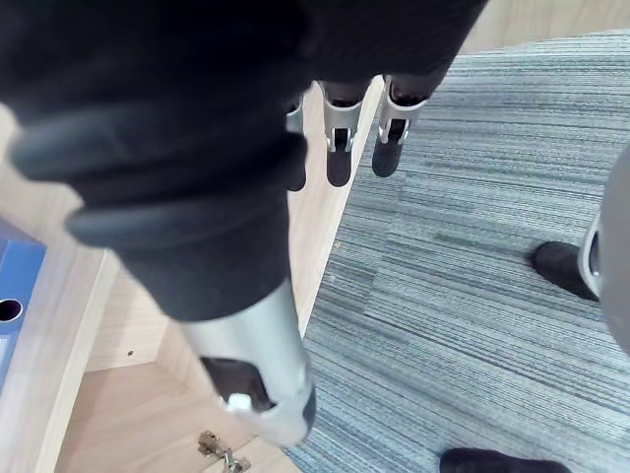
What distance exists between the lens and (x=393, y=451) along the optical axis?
54.5cm

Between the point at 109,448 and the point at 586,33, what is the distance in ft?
3.277

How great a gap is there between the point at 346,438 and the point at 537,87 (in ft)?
2.468

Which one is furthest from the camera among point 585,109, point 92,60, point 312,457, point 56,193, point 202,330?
point 312,457

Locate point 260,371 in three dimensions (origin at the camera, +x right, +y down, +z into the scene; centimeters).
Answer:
(-1.1, 2.9, 6.9)

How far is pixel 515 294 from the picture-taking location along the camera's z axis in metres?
0.502

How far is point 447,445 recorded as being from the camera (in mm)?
508

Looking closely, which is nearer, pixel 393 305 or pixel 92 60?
pixel 92 60

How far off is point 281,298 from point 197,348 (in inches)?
0.88

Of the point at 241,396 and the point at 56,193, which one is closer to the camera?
the point at 241,396

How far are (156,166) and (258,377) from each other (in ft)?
0.167

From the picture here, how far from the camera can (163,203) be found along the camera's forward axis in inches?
1.84

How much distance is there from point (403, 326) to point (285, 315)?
56.1 cm

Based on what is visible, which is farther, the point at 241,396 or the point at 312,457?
the point at 312,457

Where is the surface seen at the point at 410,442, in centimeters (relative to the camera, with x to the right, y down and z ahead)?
(18.7, 34.9, 53.4)

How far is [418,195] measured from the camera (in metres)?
0.608

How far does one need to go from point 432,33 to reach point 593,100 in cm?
66.8

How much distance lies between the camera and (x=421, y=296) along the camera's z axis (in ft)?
1.877

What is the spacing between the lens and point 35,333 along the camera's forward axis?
1.041 feet

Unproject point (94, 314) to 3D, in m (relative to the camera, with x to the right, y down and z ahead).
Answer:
(-0.208, 0.065, 0.292)

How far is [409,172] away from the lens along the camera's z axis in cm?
62.6

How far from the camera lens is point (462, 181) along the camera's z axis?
57.5 centimetres

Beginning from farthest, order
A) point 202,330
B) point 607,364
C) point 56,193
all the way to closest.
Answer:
point 607,364 > point 56,193 > point 202,330
